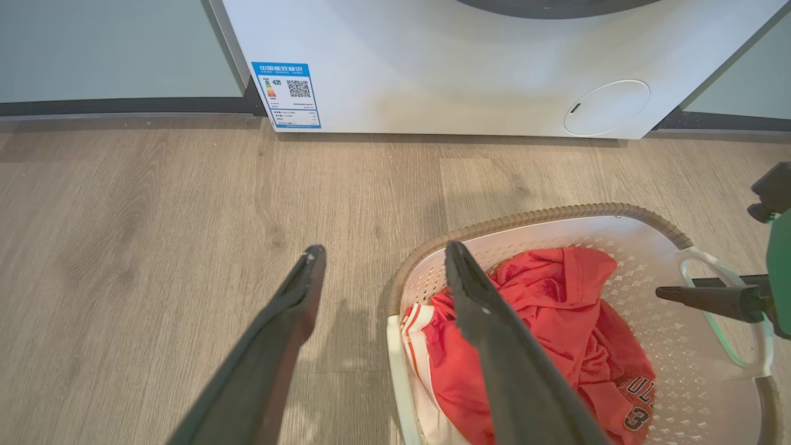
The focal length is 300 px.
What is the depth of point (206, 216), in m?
0.421
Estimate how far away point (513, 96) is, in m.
0.398
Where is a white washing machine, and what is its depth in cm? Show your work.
Location: (463, 68)
Edges: (239, 69), (717, 69)
Span in pixels = 717 - 239 = 478 px
Actual span ≈ 60.5 cm
Distance = focal length * actual span / span in pixels = 300 * 60.5 / 478 = 38.0 cm
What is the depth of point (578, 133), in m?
0.473
